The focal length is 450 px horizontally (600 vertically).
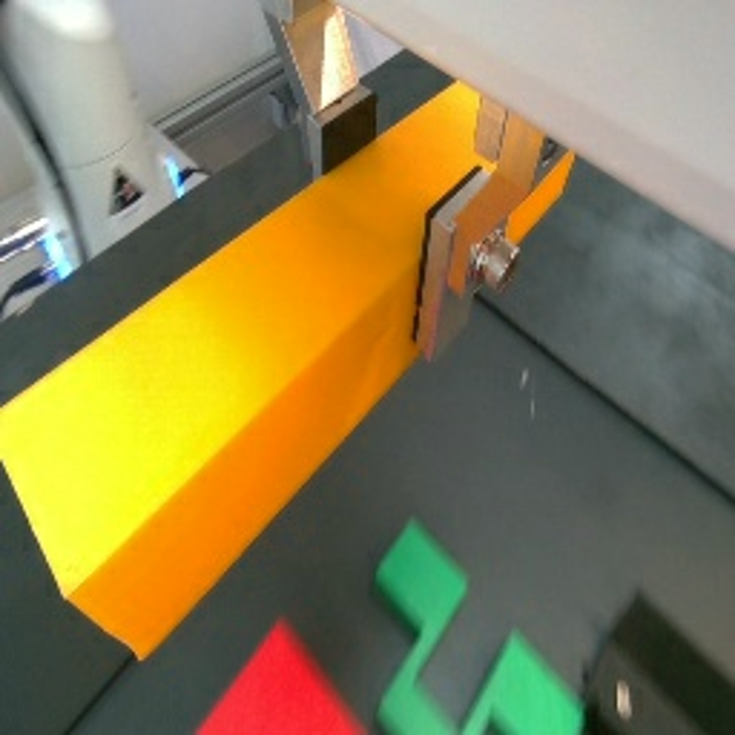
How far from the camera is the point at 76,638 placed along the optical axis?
32.9cm

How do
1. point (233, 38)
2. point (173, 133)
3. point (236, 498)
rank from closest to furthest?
point (236, 498) → point (173, 133) → point (233, 38)

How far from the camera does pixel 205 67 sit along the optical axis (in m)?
0.78

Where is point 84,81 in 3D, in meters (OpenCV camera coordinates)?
(-0.237, -0.187, 0.384)

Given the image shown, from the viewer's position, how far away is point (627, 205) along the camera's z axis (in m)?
0.46

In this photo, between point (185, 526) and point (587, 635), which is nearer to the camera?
point (185, 526)

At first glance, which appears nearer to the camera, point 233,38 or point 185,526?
point 185,526

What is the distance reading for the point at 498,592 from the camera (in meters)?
0.38

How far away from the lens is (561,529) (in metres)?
0.41

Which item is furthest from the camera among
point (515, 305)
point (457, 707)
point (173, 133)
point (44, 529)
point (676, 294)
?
point (173, 133)

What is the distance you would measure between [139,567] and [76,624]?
0.30m

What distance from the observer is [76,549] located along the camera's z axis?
8.6 cm

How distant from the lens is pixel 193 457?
0.10 meters

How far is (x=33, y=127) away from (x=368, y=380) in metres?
0.40

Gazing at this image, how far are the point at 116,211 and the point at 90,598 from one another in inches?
17.32

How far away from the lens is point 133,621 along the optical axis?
0.333 feet

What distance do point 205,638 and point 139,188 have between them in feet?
1.11

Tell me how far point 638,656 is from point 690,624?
0.207 ft

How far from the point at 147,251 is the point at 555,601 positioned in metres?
0.40

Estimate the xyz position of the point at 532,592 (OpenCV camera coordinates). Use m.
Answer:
(0.149, 0.143, 0.384)

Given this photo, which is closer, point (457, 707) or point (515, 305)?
point (457, 707)

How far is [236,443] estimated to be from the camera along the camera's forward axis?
0.335 ft

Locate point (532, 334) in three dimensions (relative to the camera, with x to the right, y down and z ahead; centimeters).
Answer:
(19.9, -3.1, 51.3)
